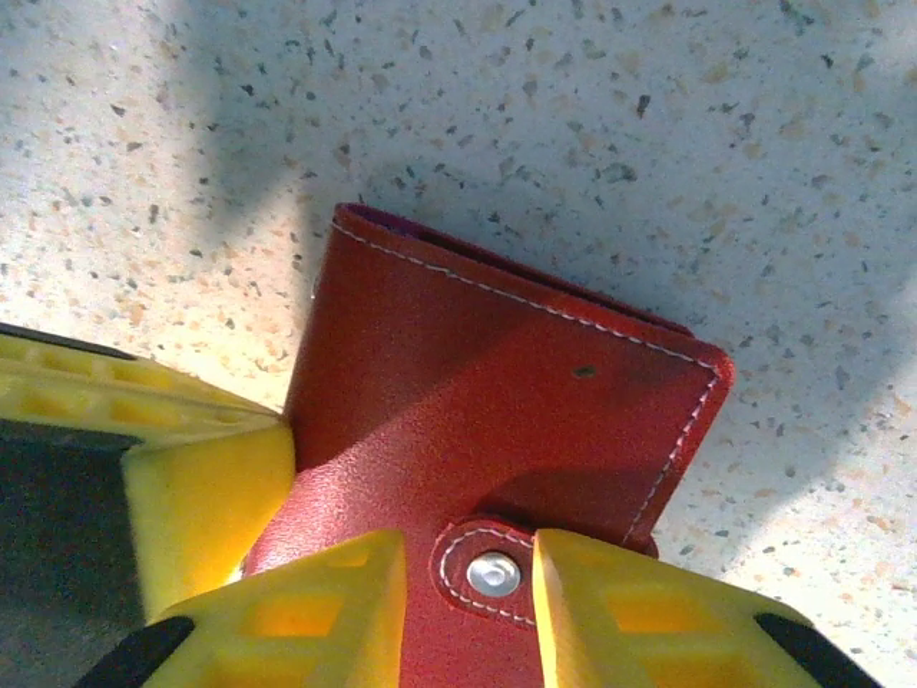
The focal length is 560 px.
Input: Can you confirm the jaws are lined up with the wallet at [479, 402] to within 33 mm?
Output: yes
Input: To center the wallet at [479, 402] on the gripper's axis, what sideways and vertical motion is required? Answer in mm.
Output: right 2 mm and up 21 mm
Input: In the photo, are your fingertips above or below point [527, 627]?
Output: above
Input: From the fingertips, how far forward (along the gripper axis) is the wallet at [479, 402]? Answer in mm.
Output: 16 mm
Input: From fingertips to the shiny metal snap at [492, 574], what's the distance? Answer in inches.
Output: 0.5 in
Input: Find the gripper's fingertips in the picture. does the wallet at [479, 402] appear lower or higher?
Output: higher
